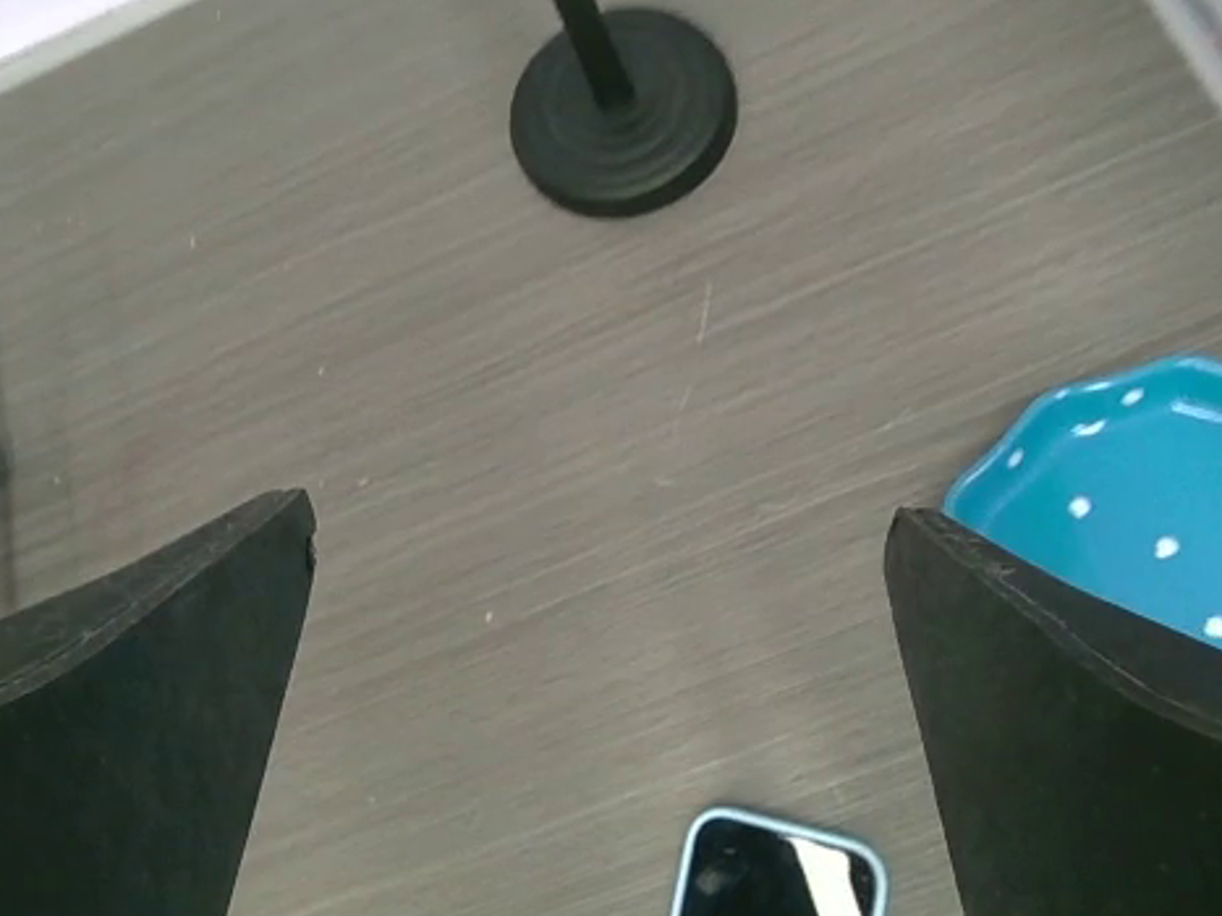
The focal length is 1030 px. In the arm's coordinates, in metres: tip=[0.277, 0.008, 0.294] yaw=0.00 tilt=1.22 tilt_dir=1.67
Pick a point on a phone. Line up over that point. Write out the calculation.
Phone: pixel (781, 904)
Going straight down, the gripper lands at: (791, 678)
Gap right in the picture ≈ -0.007 m
Gap up in the picture ≈ -0.082 m
Picture right, in the arm's axes = (cos(yaw), sin(yaw)) = (cos(0.00), sin(0.00)) = (1.000, 0.000)
Picture up, in the arm's axes = (-sin(yaw), cos(yaw)) = (0.000, 1.000)
Move = gap right × picture right + gap up × picture up = -0.007 × (1.000, 0.000) + (-0.082) × (0.000, 1.000) = (-0.007, -0.082) m
Goal = tip + move = (0.277, 0.008) + (-0.007, -0.082) = (0.270, -0.074) m
Distance to move = √((-0.007)² + (-0.082)²) = 0.082 m
Lined up before moving (within 0.02 m)? 0.082 ≥ 0.02, so no
